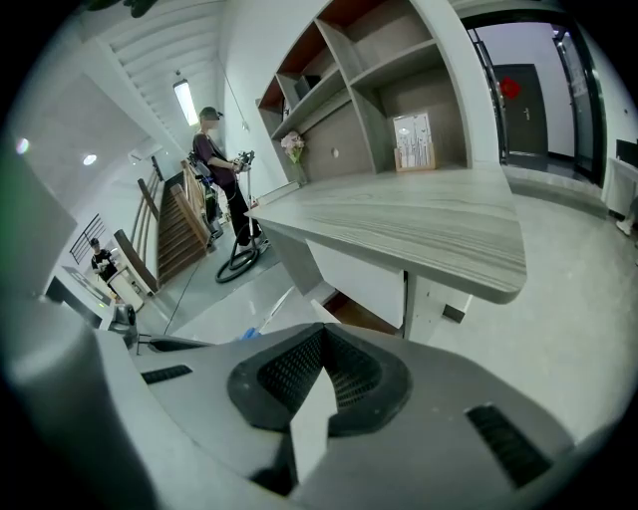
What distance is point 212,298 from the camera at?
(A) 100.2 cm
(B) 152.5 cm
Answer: (A)
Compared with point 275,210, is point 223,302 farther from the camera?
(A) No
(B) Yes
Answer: (B)
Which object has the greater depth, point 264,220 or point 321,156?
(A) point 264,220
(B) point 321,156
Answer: (B)
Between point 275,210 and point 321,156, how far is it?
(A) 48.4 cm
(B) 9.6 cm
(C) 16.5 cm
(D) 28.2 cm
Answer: (A)
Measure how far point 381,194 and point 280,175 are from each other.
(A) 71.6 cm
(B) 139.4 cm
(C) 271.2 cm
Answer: (B)
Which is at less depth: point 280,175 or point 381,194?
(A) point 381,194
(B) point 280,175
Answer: (A)
